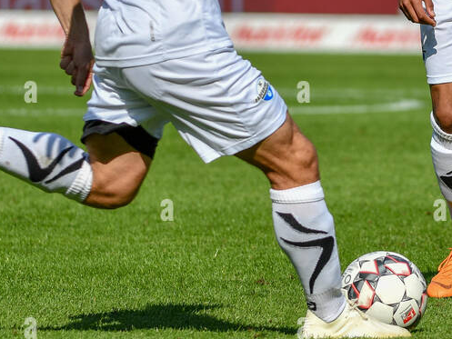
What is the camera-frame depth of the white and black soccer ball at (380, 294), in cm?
603.5
